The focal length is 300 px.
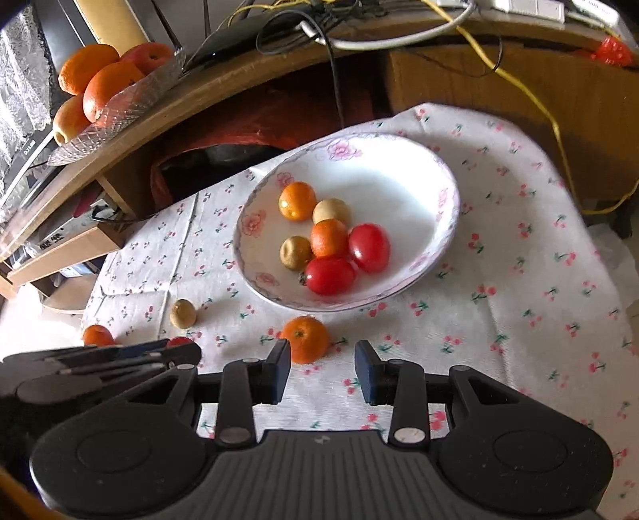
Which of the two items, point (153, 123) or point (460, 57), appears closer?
point (460, 57)

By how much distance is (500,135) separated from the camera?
230 mm

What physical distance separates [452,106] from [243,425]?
13.32 inches

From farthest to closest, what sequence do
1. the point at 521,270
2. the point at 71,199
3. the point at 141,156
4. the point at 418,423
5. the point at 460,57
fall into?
the point at 71,199
the point at 141,156
the point at 460,57
the point at 521,270
the point at 418,423

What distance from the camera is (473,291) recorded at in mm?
186

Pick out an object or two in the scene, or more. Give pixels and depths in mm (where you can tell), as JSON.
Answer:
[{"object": "bowl", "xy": [399, 176], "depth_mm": 245}, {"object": "glass dish", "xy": [132, 108]}, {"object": "wooden shelf", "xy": [224, 84], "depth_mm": 239}]

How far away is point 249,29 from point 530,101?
0.359m

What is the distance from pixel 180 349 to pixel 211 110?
0.373 metres

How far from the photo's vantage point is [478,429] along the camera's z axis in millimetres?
54

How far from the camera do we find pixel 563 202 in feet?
0.600

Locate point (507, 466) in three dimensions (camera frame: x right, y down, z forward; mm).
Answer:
(36, 37, 41)

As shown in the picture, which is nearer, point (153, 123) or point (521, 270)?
point (521, 270)

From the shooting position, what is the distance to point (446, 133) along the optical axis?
0.248 meters

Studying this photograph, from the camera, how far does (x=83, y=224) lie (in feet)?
1.213

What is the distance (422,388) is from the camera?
0.255 ft

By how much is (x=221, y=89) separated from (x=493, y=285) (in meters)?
0.299

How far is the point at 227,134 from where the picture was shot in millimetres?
344

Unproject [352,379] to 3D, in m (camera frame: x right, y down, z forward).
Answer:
(0.020, 0.066, 0.187)
